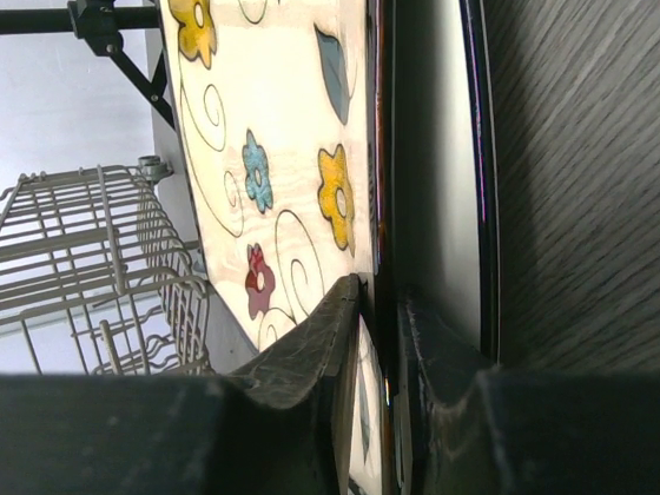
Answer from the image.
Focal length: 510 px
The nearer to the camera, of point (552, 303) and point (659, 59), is point (659, 59).
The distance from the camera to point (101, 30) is 33.9 cm.
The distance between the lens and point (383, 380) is 13.9 cm.
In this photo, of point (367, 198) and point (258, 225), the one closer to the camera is point (367, 198).
